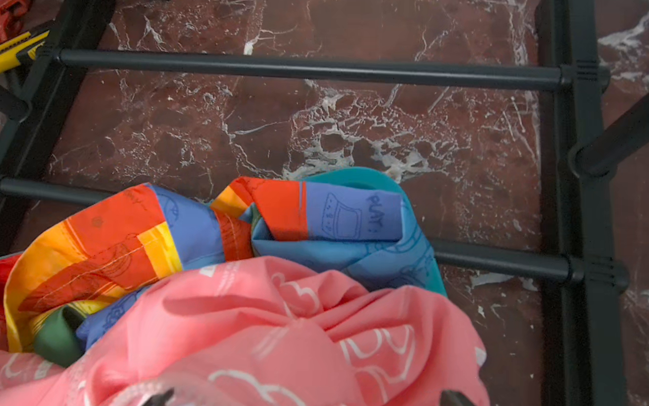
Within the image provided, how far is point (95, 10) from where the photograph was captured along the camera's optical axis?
0.424m

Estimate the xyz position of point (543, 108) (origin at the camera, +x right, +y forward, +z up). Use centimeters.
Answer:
(20.0, 33.1, 8.0)

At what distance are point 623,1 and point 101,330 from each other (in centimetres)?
52.6

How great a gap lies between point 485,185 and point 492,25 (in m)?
0.172

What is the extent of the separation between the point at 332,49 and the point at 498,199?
0.227 metres

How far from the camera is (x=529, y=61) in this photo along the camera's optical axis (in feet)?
1.167

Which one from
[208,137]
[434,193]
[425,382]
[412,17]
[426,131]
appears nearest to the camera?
[425,382]

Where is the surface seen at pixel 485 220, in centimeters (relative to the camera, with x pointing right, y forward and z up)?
(13.8, 30.6, -1.4)

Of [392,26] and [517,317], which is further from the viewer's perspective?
[392,26]

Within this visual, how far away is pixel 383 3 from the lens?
403 millimetres

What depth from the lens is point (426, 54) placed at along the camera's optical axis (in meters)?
0.372

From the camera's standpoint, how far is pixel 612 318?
0.776 ft

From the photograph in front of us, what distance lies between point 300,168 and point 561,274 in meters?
0.227

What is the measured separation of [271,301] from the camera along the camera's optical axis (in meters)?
0.145

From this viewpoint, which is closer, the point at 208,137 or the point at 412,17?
the point at 208,137

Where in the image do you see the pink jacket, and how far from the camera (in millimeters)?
[245,304], 140 millimeters

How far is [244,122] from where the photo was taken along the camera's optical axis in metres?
0.369

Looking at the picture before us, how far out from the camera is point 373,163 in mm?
335
